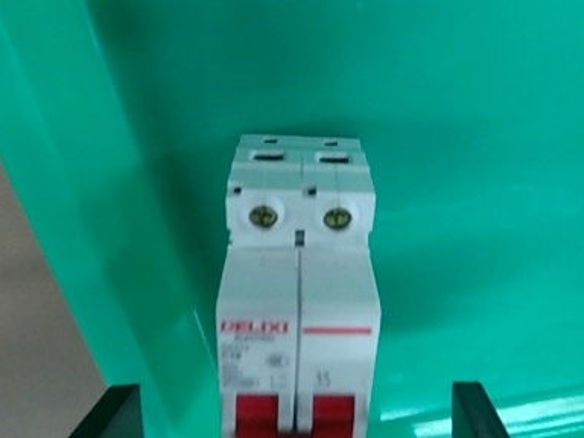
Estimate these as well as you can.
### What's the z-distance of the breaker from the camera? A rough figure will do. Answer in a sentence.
The breaker lies at roughly 14 cm from the camera.

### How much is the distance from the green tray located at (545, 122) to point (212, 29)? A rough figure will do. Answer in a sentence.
distance from the green tray located at (545, 122) to point (212, 29) is roughly 10 cm

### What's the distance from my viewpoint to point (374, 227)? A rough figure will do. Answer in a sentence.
In this image, the depth of point (374, 227) is roughly 19 cm.

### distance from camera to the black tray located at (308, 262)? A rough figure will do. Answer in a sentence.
This image doesn't seem to have a black tray in it.

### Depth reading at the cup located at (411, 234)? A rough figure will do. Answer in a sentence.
I can't see the cup here.

